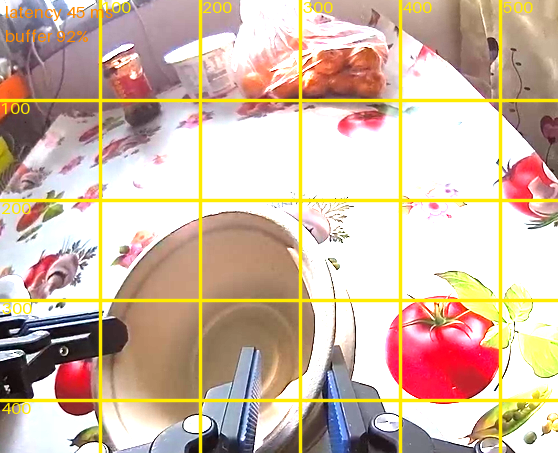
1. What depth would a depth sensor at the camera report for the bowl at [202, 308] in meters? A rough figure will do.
~0.18 meters.
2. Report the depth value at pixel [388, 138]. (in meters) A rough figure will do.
~0.32 meters.
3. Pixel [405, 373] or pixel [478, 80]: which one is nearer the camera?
Pixel [405, 373].
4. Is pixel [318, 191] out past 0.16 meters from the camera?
Yes.
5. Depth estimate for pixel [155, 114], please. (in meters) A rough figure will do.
~0.55 meters.
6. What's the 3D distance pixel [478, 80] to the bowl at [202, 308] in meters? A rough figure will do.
~0.71 meters.
